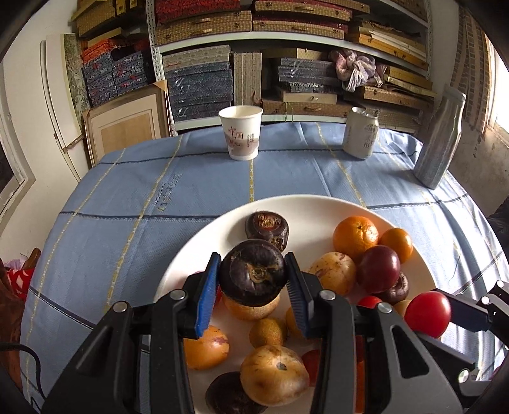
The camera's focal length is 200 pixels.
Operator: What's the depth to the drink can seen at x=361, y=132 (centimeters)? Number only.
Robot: 29.2
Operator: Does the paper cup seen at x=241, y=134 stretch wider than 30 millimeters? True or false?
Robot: true
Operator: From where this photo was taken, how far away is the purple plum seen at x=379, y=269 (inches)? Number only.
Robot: 4.7
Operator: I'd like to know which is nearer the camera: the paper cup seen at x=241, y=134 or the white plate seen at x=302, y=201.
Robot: white plate
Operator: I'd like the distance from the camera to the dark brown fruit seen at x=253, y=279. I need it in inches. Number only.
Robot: 4.0
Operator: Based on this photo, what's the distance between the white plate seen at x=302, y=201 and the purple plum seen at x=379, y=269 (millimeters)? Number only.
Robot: 110
